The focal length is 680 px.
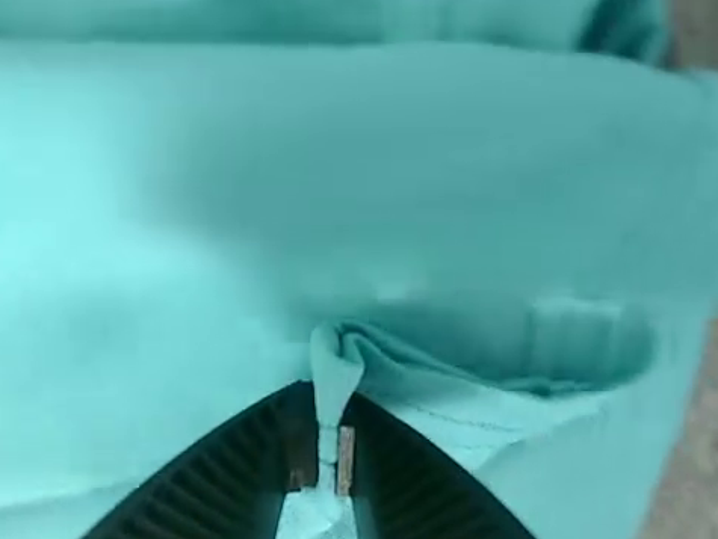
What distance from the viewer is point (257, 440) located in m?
0.111

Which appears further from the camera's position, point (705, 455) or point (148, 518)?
point (705, 455)

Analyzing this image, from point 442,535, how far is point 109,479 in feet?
0.264

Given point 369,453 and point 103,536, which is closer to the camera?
point 103,536

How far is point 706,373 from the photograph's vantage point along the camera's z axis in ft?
0.499

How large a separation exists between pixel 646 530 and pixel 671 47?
13.1 centimetres

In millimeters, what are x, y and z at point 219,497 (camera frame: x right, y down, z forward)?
(-20, 33, 98)

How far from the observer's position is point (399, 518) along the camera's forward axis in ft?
0.313

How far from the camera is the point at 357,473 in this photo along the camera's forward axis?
11.1 cm

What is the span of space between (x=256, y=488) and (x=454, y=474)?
30 millimetres

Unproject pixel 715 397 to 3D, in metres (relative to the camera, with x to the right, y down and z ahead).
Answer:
(0.083, 0.030, 0.156)

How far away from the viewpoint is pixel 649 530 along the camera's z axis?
18.2 centimetres

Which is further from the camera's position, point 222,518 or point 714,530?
point 714,530

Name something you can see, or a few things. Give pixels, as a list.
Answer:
- teal shirt [253, 204]

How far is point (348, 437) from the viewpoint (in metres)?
0.119

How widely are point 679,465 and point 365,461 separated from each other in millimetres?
101

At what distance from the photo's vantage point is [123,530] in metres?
0.089

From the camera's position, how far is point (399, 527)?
93 millimetres
